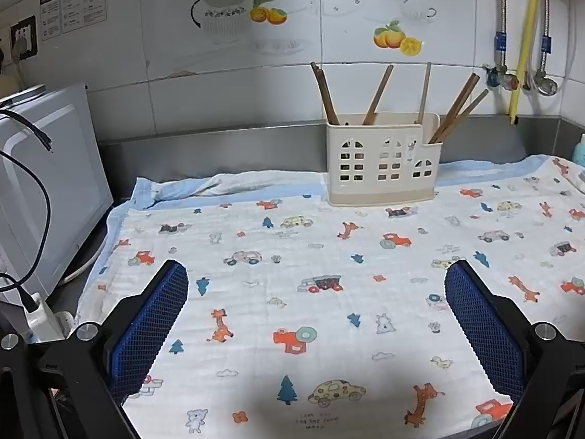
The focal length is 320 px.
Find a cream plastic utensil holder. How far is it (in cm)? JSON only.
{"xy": [383, 162], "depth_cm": 50.8}
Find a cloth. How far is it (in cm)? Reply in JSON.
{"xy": [316, 337], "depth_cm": 30.5}
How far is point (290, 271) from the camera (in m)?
0.401
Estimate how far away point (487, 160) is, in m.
0.680
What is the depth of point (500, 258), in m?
0.393
